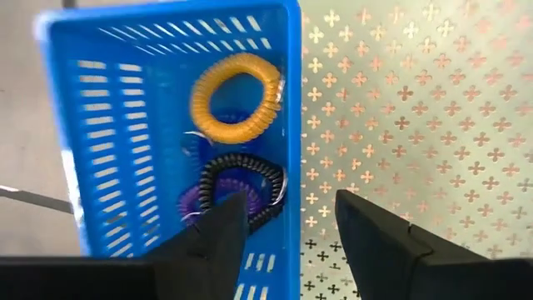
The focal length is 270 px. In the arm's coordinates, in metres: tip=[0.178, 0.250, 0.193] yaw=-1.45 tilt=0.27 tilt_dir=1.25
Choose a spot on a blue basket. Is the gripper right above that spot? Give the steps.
Blue basket: at (128, 54)
Spot straight below the gripper: (293, 199)
Gap right in the picture ≈ -0.101 m
Gap up in the picture ≈ 0.064 m
Picture right, in the arm's axes = (cos(yaw), sin(yaw)) = (cos(-1.45), sin(-1.45)) = (0.121, -0.993)
Picture up, in the arm's axes = (-sin(yaw), cos(yaw)) = (0.993, 0.121)
Move = gap right × picture right + gap up × picture up = -0.101 × (0.121, -0.993) + 0.064 × (0.993, 0.121) = (0.051, 0.108) m
Target = tip + move = (0.178, 0.250) + (0.051, 0.108) = (0.229, 0.358) m
Distance to move = √(0.051² + 0.108²) = 0.119 m
Lined up (within 0.02 m)? 0.119 ≥ 0.02, so no
